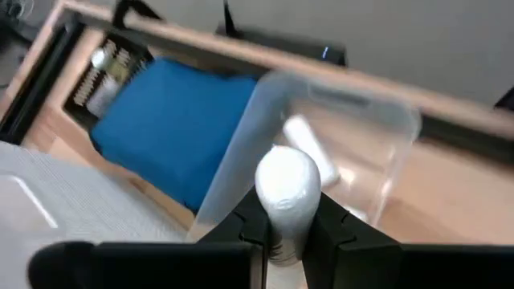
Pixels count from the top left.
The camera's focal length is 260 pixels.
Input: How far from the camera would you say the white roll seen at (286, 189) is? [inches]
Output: 2.8 inches
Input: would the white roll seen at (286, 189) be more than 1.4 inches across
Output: no
